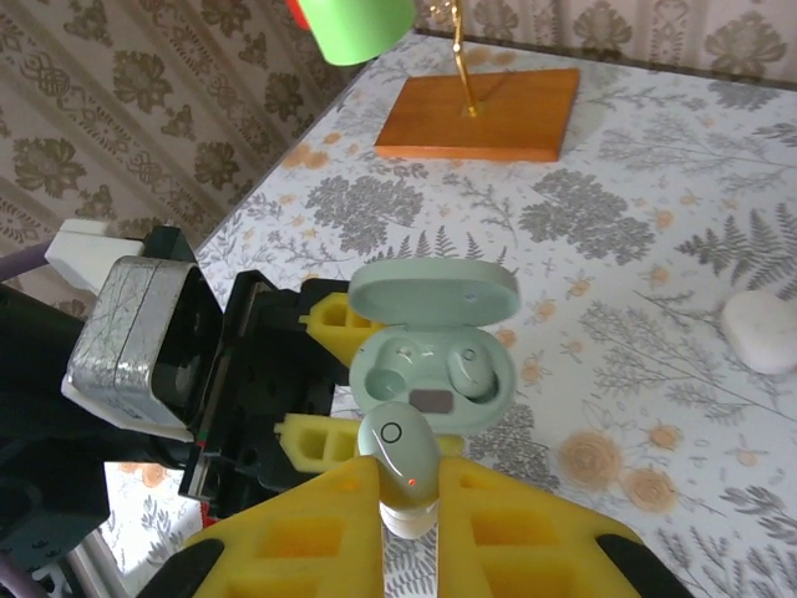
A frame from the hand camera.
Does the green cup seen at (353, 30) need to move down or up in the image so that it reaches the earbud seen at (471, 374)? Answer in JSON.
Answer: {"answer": "down"}
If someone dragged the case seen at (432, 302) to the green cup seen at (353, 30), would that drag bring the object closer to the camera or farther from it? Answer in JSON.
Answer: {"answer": "farther"}
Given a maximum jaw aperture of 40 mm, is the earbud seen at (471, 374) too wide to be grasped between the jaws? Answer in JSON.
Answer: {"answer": false}
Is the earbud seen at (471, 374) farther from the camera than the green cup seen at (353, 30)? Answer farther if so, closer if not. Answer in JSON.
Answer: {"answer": "closer"}
